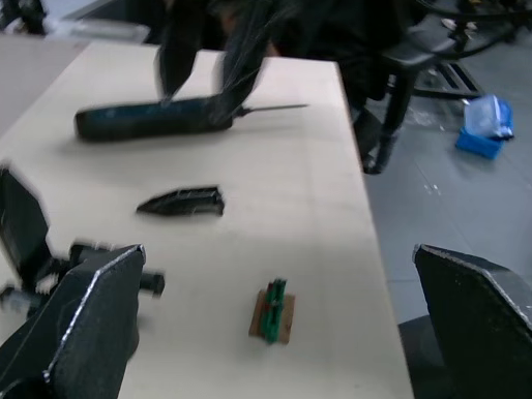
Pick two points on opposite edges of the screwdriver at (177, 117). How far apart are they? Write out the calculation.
True size ≈ 27.5 cm
Edges: (76, 127), (307, 105)
Apparent size = √((307 - 76)² + (127 - 105)²) = 232 px
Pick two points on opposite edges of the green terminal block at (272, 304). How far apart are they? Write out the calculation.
True size ≈ 4.5 cm
Edges: (267, 341), (277, 279)
Apparent size = √((277 - 267)² + (341 - 279)²) = 63 px
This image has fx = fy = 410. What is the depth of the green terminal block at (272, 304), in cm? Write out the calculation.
Depth = focal length · true size / apparent size = 410 · 4.5 / 63 = 29.3 cm
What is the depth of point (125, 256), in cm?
8.8
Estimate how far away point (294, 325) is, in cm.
28.3
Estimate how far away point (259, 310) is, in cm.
28.8
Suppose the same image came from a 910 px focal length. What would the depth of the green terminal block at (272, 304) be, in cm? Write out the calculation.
Depth = focal length · true size / apparent size = 910 · 4.5 / 63 = 65.0 cm
